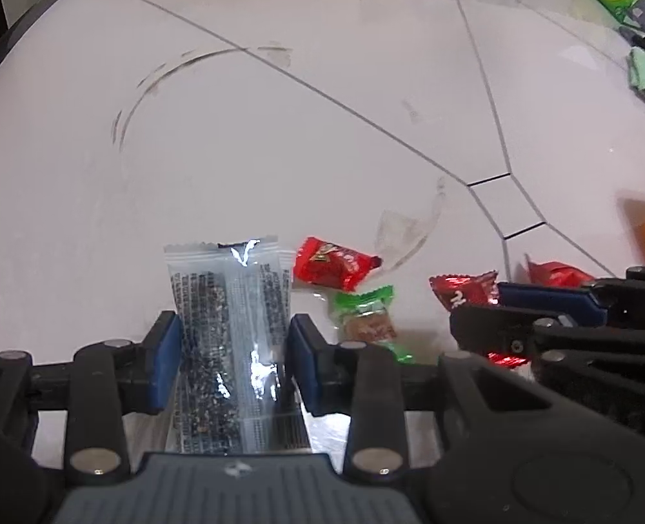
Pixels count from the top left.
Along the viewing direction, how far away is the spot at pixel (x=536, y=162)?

~347 mm

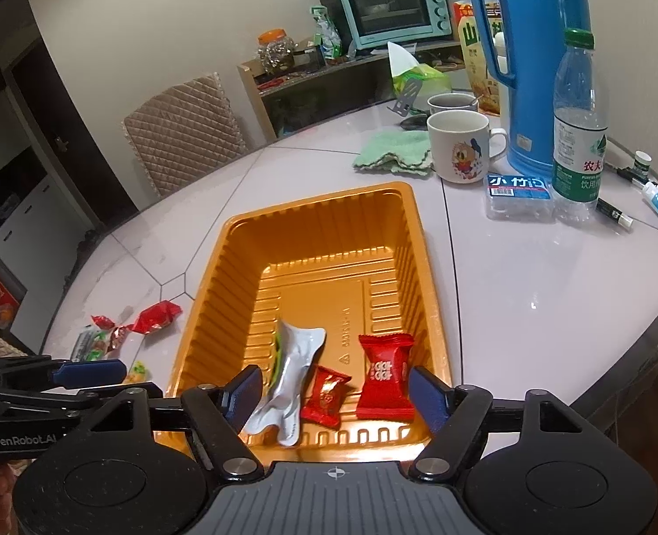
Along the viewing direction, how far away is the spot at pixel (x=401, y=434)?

~221 mm

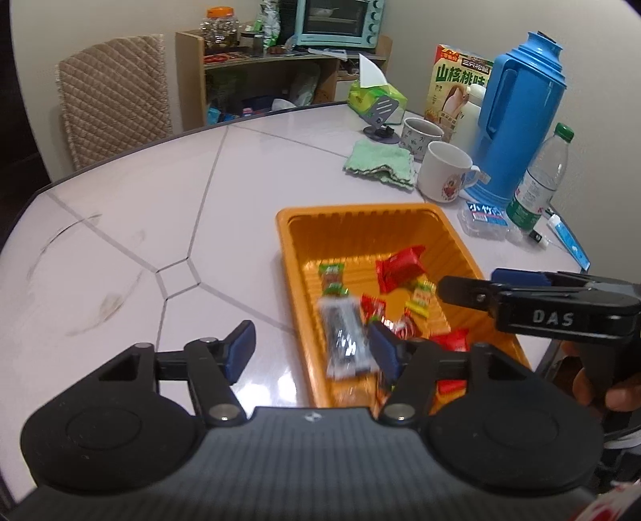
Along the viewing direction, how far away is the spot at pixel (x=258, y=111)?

~1206 mm

